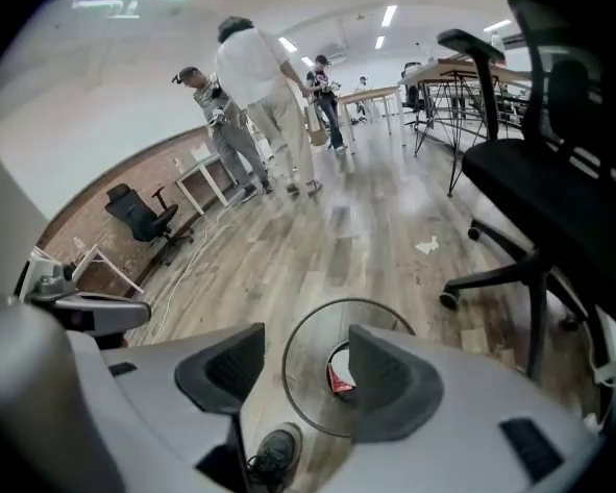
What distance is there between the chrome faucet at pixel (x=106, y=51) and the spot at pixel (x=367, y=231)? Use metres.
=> No chrome faucet in view
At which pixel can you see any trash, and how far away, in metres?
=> (x=339, y=376), 0.361 m
